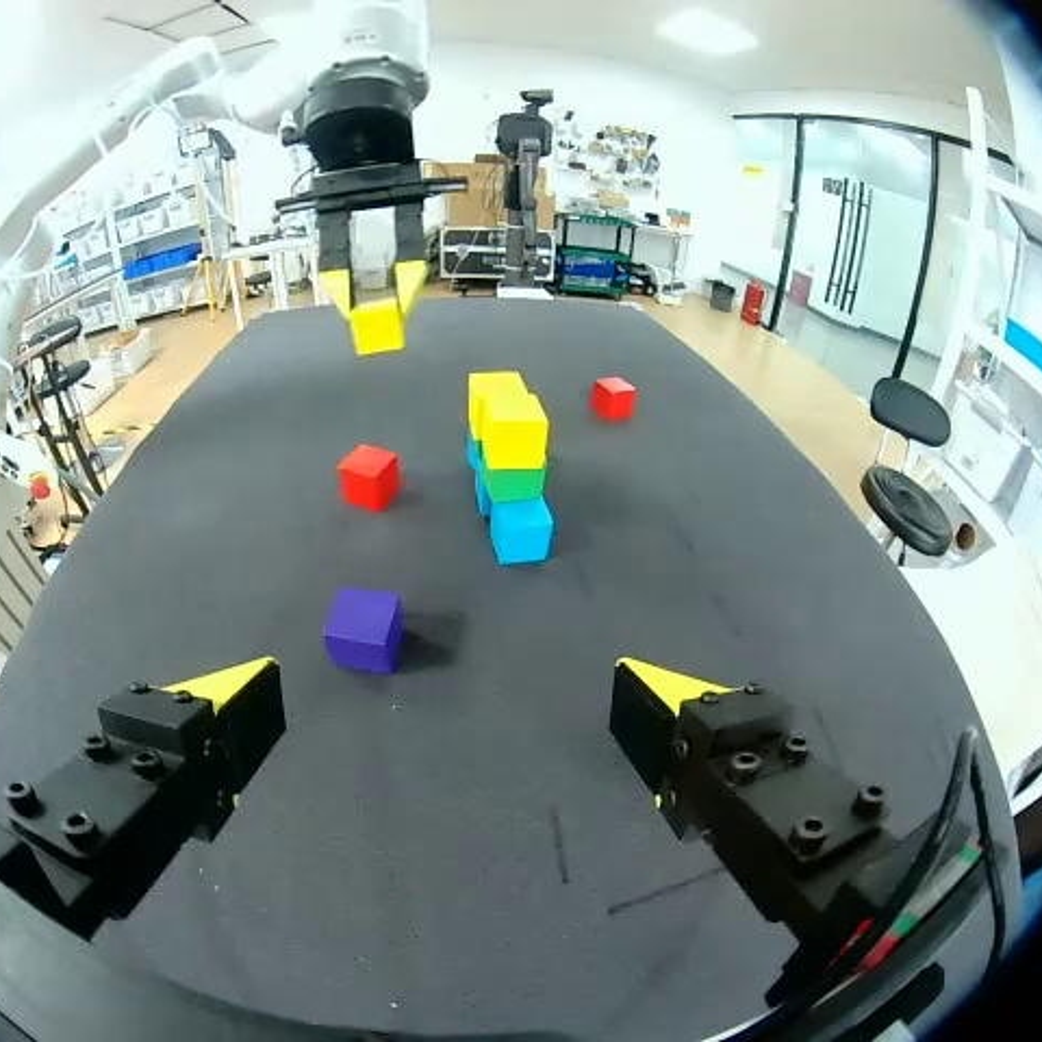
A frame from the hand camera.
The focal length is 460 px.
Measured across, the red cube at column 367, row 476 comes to 4.0 centimetres.
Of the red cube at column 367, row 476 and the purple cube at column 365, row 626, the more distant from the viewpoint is the red cube.
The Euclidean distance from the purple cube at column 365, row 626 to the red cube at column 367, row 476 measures 11.6 centimetres.
